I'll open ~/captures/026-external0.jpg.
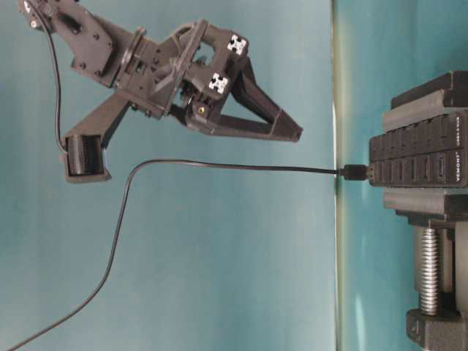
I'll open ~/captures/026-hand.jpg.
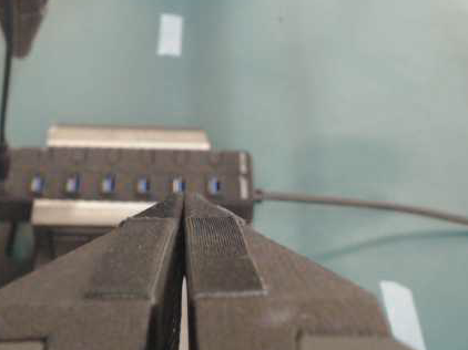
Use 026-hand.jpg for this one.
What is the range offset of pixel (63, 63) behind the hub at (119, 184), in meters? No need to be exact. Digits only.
0.15
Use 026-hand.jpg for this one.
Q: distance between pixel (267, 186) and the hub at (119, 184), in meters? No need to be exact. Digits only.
0.12
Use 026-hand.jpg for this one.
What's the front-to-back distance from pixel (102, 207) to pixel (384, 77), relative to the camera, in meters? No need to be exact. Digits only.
0.18
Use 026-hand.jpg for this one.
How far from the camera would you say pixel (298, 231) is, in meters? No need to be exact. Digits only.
0.46
